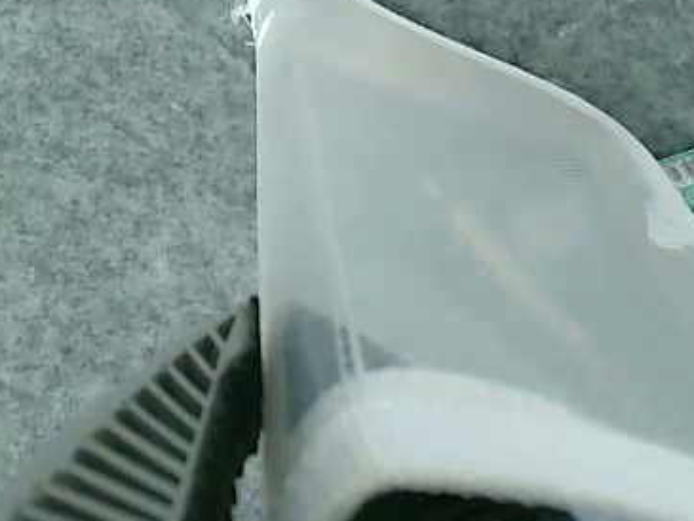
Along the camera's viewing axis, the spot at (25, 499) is 90 millimetres out.
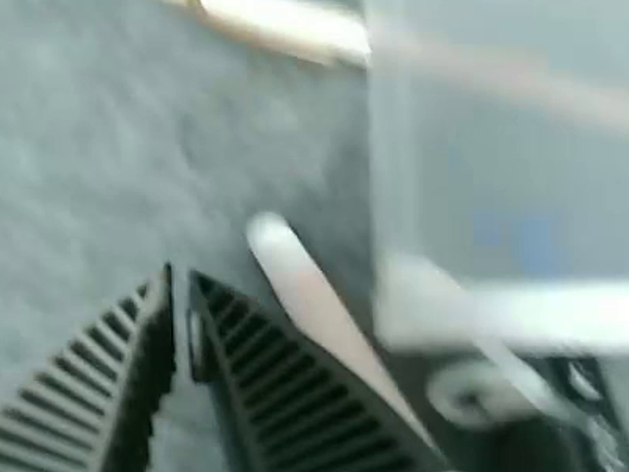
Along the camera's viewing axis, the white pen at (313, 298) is 175 millimetres out.
